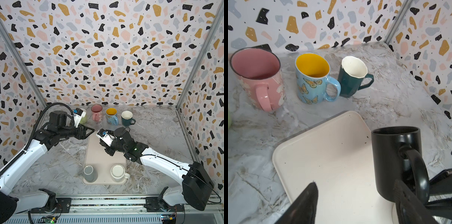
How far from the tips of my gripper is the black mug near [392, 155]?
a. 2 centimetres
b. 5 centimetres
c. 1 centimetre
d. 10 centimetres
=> d.
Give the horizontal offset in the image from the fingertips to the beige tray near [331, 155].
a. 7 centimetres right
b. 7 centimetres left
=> b.
